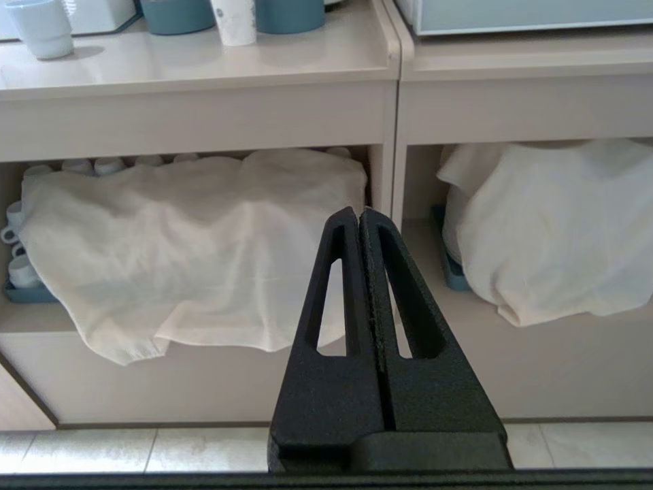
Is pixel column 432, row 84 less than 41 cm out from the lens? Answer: no
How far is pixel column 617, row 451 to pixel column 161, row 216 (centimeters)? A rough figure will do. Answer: Close to 117 cm.
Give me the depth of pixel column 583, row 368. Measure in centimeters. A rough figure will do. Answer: The camera is 95 cm from pixel column 583, row 368.
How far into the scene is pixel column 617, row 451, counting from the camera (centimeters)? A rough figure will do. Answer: The depth is 105 cm.
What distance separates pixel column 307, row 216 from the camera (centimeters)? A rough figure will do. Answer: 84 cm or so.
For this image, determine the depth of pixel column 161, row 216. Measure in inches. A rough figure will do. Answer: It's 33 in away.
